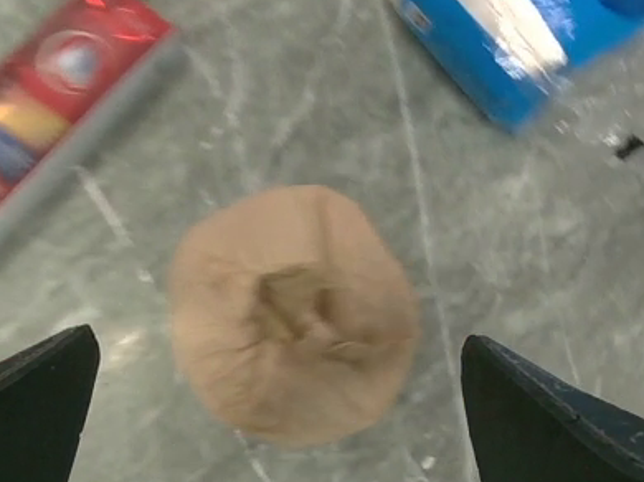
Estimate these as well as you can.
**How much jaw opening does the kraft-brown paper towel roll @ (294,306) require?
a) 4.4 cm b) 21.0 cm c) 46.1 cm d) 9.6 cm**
d

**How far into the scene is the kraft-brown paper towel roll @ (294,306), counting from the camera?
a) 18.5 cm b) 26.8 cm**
b

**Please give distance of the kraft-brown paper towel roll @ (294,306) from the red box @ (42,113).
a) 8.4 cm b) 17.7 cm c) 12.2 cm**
b

